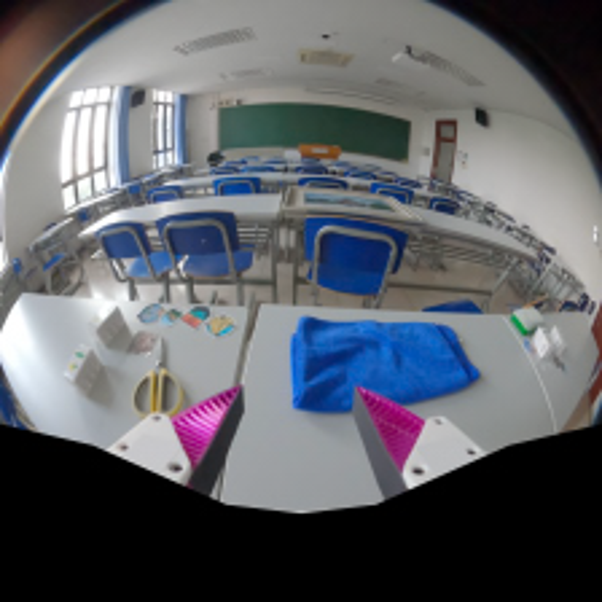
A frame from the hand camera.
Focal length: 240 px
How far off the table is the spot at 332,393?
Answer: It's 1.7 centimeters up.
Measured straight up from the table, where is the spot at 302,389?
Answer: Its height is 2.7 centimeters.
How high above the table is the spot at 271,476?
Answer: Its height is 0.0 centimeters.
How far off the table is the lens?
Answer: It's 27.4 centimeters up.
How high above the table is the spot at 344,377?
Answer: Its height is 1.6 centimeters.
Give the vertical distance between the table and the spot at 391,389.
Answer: Its height is 1.6 centimeters.
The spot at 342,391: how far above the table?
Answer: Its height is 1.7 centimeters.
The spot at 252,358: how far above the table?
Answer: It's 0.0 centimeters up.
